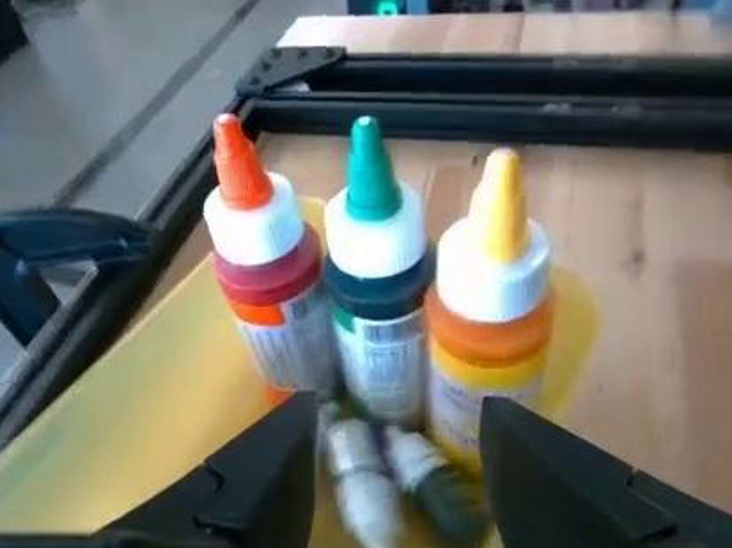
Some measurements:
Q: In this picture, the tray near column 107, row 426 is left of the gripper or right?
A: left
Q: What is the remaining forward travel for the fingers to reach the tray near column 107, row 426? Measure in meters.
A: 0.068 m
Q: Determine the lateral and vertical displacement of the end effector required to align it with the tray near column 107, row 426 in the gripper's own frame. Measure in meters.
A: left 0.093 m / down 0.040 m
